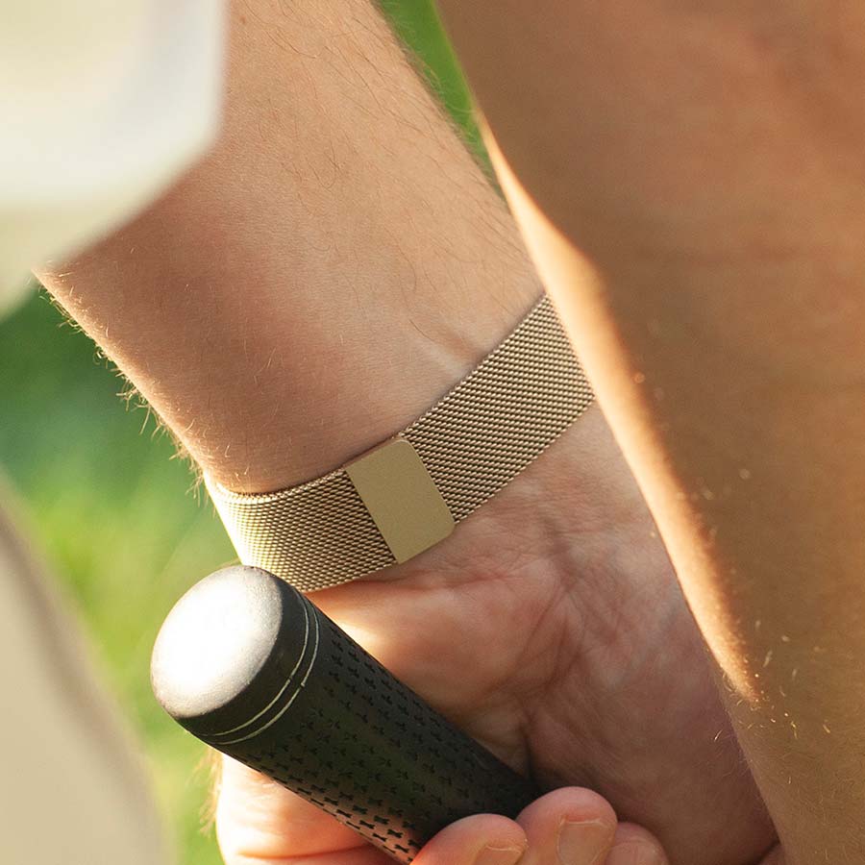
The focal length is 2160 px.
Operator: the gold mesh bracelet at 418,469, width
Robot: 0.8 inches
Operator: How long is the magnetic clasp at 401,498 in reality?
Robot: 0.8 inches
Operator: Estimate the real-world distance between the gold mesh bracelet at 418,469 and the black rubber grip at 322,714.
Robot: 2.3 inches
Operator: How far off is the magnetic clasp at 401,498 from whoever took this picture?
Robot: 15.1 inches
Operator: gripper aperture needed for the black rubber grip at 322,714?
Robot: 1.0 inches
